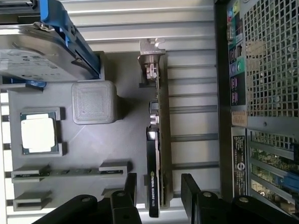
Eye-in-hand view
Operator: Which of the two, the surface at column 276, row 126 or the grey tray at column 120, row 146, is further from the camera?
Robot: The grey tray at column 120, row 146
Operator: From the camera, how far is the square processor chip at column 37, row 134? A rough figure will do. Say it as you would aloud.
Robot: Twenty-five centimetres
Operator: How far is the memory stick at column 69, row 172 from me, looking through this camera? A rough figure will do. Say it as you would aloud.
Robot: Twenty-six centimetres
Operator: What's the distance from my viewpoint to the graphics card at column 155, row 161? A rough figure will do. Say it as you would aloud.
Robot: Twenty centimetres
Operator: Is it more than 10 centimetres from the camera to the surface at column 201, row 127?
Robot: Yes
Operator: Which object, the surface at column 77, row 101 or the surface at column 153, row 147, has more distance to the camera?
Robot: The surface at column 153, row 147
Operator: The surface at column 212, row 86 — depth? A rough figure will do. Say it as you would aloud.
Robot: Twenty-eight centimetres
